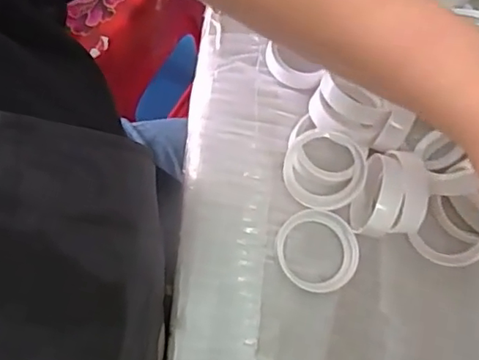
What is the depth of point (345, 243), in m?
0.365
